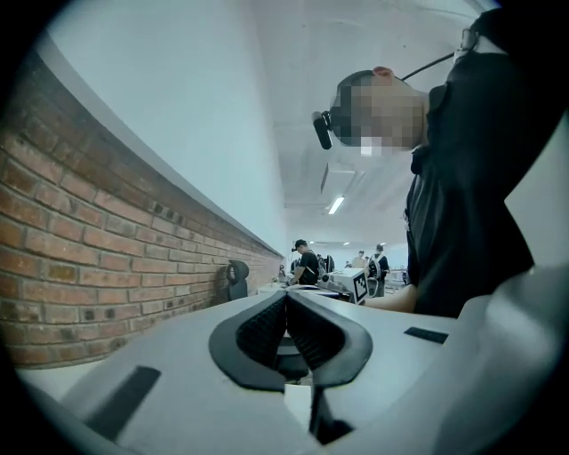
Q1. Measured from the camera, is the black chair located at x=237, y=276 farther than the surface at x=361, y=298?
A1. Yes.

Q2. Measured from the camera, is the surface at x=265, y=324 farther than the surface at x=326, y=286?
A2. No.

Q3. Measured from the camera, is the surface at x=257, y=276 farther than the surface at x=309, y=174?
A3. No.

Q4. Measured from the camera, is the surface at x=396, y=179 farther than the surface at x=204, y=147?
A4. Yes.

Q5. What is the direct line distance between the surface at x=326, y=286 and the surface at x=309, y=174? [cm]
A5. 304.8

